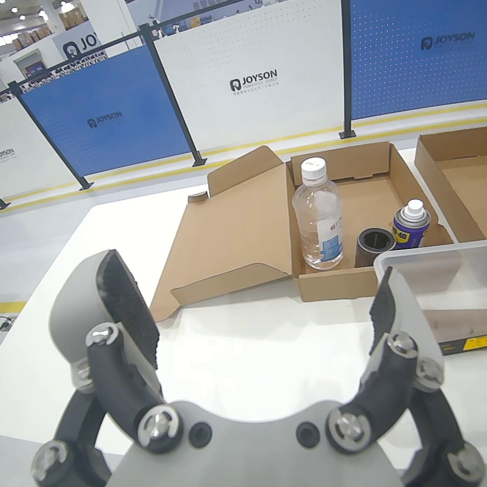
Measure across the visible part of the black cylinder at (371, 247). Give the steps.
Physical size ≈ 4.7 cm
Endpoints: (356, 247), (392, 247)
Size in pixels = 392 − 356 = 36 px
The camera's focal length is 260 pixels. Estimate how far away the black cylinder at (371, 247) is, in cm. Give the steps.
Distance from the camera = focal length × physical size / size in pixels = 260 × 4.7 / 36 = 33.9 cm
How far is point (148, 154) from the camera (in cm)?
273.4
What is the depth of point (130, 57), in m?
2.06
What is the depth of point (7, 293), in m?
2.03
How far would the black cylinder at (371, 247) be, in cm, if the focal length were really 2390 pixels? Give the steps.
Distance from the camera = focal length × physical size / size in pixels = 2390 × 4.7 / 36 = 312.0 cm
